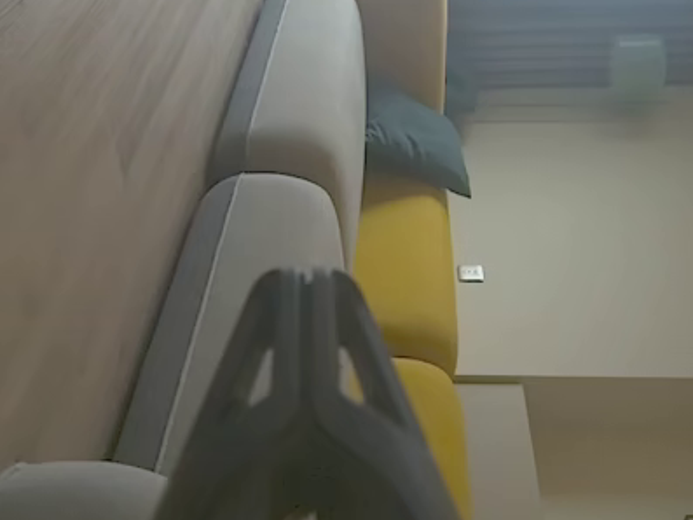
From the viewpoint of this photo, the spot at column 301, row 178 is 2.00 metres away.
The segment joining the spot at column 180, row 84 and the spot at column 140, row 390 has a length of 0.69 metres.
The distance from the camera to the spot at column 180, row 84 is 1.82 metres.
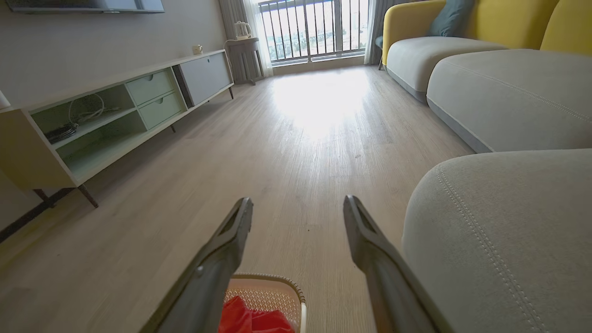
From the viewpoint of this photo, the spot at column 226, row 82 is 2.34 metres away.
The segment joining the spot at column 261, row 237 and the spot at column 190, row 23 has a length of 2.40 metres.
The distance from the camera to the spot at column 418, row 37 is 2.02 metres.
